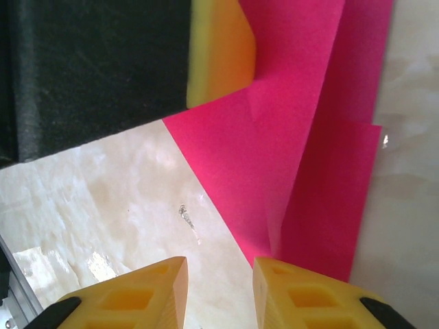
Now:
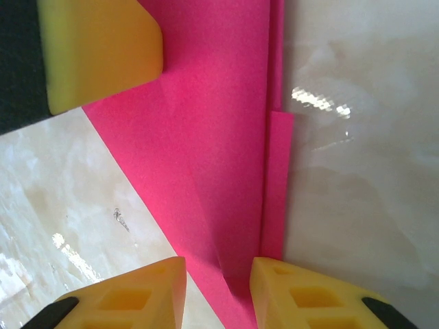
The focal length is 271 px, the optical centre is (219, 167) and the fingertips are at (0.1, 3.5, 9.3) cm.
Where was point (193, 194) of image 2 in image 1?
[265, 195]
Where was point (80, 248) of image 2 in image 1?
[138, 242]
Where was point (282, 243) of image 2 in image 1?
[357, 245]
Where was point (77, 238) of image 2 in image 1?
[136, 232]
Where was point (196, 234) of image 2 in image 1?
[264, 235]
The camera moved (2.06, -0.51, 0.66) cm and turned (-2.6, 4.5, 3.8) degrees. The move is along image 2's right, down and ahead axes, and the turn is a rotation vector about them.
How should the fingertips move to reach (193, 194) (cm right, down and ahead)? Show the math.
Match in image 1: (265, 195)
Lens distortion: small
Corrected for the turn = (265, 195) rotated by (2.6, -4.5, -3.8) degrees = (245, 180)
Shift in x = 245 - 193 = 52 px
Pixels from centre = 245 - 219 = 26 px
Depth = (focal length * move right - pixels from centre * move ahead) / shift = (271 * 2.06 - 26 * 0.66) / 52 = (558.26 - 17.16) / 52 = 541.1 / 52 = 10.4 cm
Right of the camera = (x - centre x) * depth / focal length = (193 - 219) * 10.4 / 271 = -1.0 cm
Down from the camera = (y - centre y) * depth / focal length = (194 - 167) * 10.4 / 271 = 1.0 cm
Offset = (right, down, depth) - fingertips = (-1.0, 1.0, 10.4) - (0.1, 3.5, 9.3) = (-1.1, -2.5, 1.1) cm
Between the fingers? no
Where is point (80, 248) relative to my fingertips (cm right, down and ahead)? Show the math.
Match in image 1: (138, 242)
Lens distortion: small
Corrected for the turn = (138, 242) rotated by (2.6, -4.5, -3.8) degrees = (120, 237)
Shift in x = 120 - 80 = 40 px
Pixels from centre = 120 - 219 = -99 px
Depth = (focal length * move right - pixels from centre * move ahead) / shift = (271 * 2.06 - (-99) * 0.66) / 40 = (558.26 - (-65.34)) / 40 = 623.6 / 40 = 15.6 cm
Right of the camera = (x - centre x) * depth / focal length = (80 - 219) * 15.6 / 271 = -8.0 cm
Down from the camera = (y - centre y) * depth / focal length = (248 - 167) * 15.6 / 271 = 4.7 cm
Offset = (right, down, depth) - fingertips = (-8.0, 4.7, 15.6) - (0.1, 3.5, 9.3) = (-8.1, 1.2, 6.3) cm
Between the fingers? no
